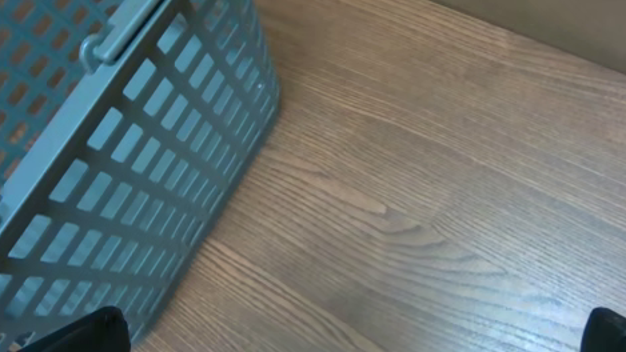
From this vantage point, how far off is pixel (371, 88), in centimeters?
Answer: 50.9 centimeters
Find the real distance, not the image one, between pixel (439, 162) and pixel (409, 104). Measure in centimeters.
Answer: 7.8 centimeters
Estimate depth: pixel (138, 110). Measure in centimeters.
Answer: 28.2 centimeters
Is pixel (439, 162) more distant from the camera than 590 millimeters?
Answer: nope
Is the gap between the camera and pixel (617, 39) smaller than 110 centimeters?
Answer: yep
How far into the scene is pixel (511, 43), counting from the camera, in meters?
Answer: 0.490 meters
